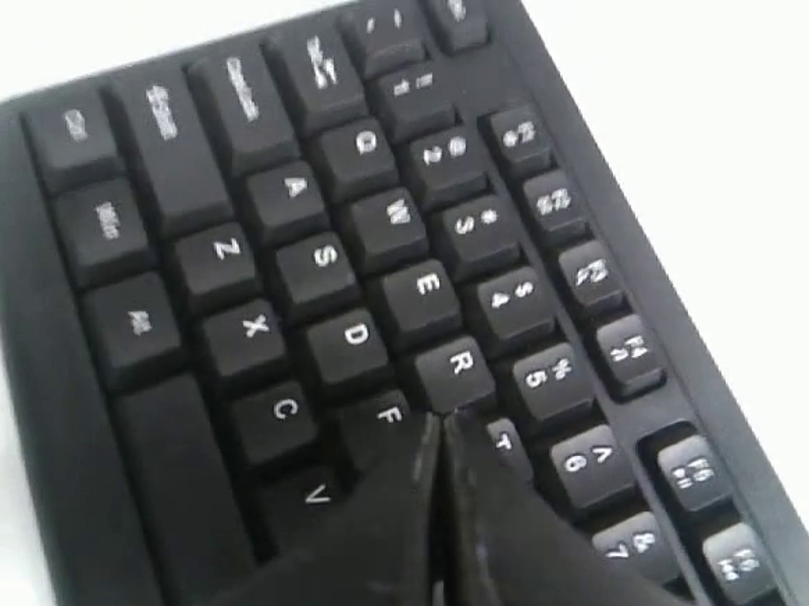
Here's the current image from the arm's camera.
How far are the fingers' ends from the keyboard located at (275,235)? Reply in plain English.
About 6.9 cm straight-line.
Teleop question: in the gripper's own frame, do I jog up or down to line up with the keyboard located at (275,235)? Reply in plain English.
Move up.
